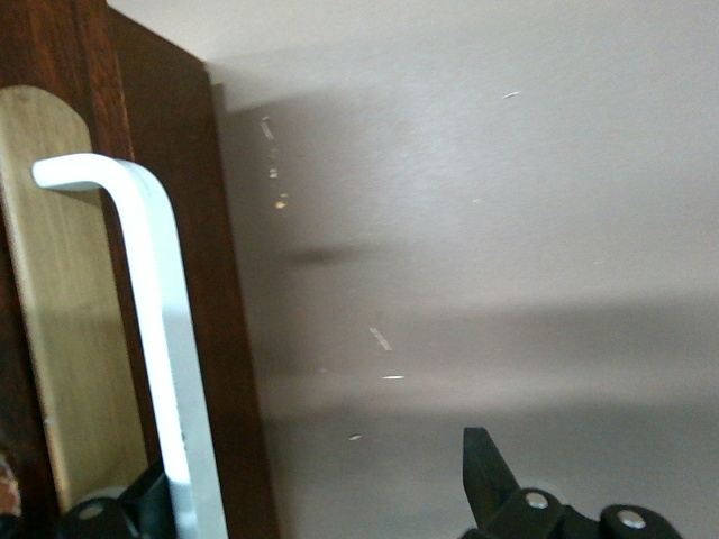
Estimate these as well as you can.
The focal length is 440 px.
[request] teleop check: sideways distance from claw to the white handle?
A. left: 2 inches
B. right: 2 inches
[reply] A
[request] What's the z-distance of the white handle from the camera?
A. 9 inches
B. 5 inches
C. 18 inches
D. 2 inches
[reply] B
